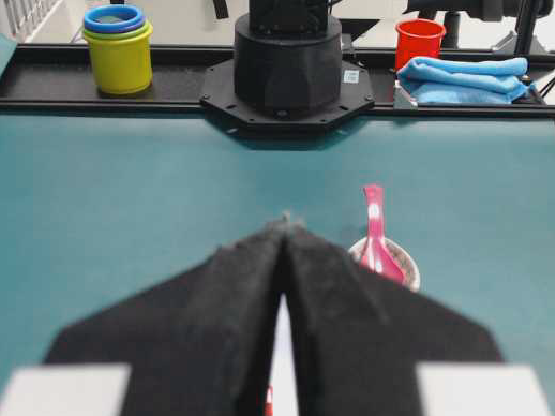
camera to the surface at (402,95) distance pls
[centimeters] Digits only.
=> 63.7
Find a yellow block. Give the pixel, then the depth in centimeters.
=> Not in view
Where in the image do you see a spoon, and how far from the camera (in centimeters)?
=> (377,238), 44.9 centimeters
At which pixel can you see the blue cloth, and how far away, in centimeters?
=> (463,82), 63.8 centimeters
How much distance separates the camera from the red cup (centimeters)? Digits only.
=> 66.4
